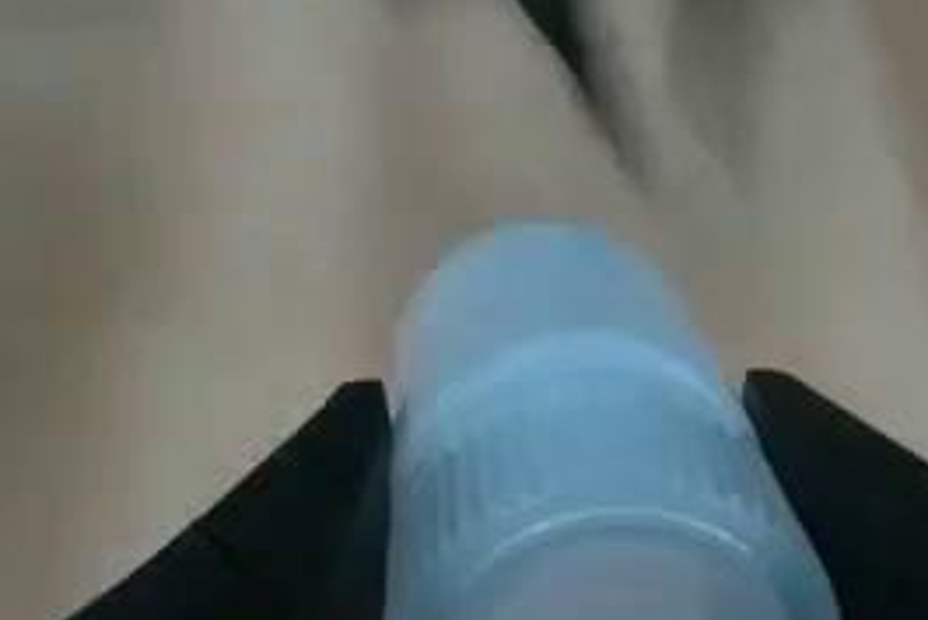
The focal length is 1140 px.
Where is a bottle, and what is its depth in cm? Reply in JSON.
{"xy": [604, 513], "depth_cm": 7.5}
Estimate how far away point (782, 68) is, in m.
0.469
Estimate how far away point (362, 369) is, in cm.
42.4
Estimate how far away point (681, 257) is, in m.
0.431
